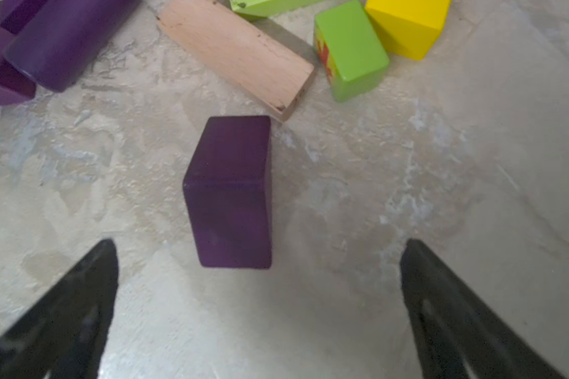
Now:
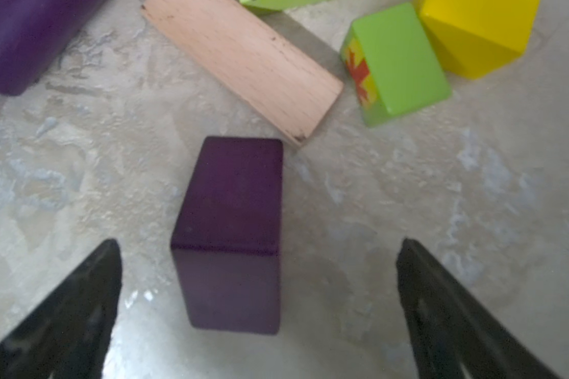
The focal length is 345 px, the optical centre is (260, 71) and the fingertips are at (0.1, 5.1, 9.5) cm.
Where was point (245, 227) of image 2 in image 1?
[239, 171]
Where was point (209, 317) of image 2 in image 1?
[215, 254]
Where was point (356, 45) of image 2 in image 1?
[319, 33]
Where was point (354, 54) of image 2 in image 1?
[319, 42]
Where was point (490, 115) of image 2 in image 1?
[434, 87]
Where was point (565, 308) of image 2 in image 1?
[501, 233]
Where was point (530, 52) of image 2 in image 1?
[464, 37]
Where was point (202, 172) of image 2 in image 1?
[205, 140]
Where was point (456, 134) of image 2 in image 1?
[407, 103]
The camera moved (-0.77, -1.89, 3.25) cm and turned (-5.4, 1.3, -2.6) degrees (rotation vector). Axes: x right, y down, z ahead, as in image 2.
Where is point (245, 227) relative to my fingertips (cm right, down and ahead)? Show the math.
Match in image 1: (239, 171)
Lens distortion: small
Corrected for the turn = (239, 171) rotated by (5.4, -1.3, 2.6) degrees = (228, 136)
Shift in y = 136 − 227 = -91 px
Pixels from centre = 136 − 71 = 65 px
Depth = (focal length × move down − pixels from centre × move ahead) / shift = (345 × (-1.89) − 65 × 3.25) / (-91) = (-652.05 − 211.25) / (-91) = -863.3 / (-91) = 9.5 cm
Right of the camera ≈ -0.4 cm
Down from the camera ≈ 4.0 cm
From the fingertips = (right, down, depth) − fingertips = (-0.4, 4.0, 9.5) − (0.1, 5.1, 9.5) = (-0.5, -1.1, 0.0) cm
Between the fingers? yes
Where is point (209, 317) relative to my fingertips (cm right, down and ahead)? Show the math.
Match in image 1: (215, 254)
Lens distortion: small
Corrected for the turn = (215, 254) rotated by (5.4, -1.3, 2.6) degrees = (202, 212)
Shift in y = 212 − 317 = -105 px
Pixels from centre = 212 − 71 = 141 px
Depth = (focal length × move down − pixels from centre × move ahead) / shift = (345 × (-1.89) − 141 × 3.25) / (-105) = (-652.05 − 458.25) / (-105) = -1110.3 / (-105) = 10.6 cm
Right of the camera ≈ -1.5 cm
Down from the camera ≈ 7.1 cm
From the fingertips = (right, down, depth) − fingertips = (-1.5, 7.1, 10.6) − (0.1, 5.1, 9.5) = (-1.6, 2.0, 1.1) cm
Between the fingers? no
